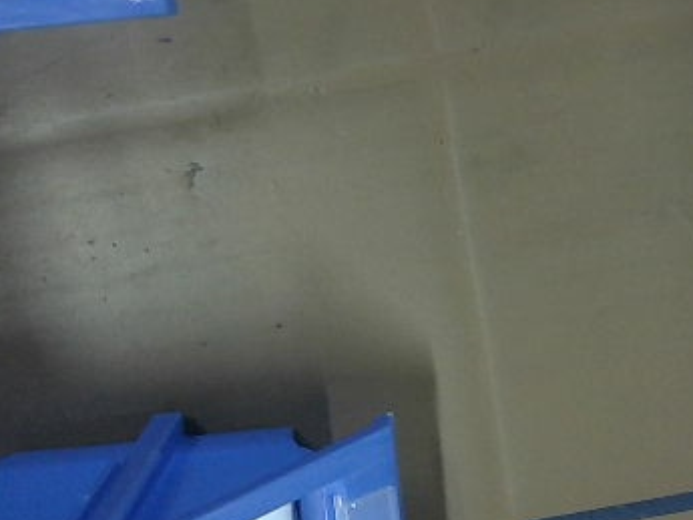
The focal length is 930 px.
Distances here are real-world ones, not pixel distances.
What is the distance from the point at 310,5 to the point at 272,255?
0.118 m

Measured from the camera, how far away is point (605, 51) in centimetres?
41.8

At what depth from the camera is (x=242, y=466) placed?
0.423m

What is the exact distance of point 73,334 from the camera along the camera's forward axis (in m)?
0.461

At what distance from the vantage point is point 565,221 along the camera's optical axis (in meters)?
0.437

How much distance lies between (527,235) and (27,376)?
0.822 feet

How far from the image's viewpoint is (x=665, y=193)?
1.414 feet

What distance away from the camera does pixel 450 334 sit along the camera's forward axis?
45.2 cm

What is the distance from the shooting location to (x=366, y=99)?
429mm

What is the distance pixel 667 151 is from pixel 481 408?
15.5 cm

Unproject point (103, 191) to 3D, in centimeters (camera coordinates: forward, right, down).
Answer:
(44.5, -11.2, -3.2)

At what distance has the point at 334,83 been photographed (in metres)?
0.428

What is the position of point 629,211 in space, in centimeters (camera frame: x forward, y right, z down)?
(43.4, 13.5, -2.3)

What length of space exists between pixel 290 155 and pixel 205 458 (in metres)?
0.144

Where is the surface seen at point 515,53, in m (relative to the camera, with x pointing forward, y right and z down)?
(0.420, 0.077, -0.095)

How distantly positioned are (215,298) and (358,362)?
75mm

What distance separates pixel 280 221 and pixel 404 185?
0.061 m

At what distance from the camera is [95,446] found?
1.536ft
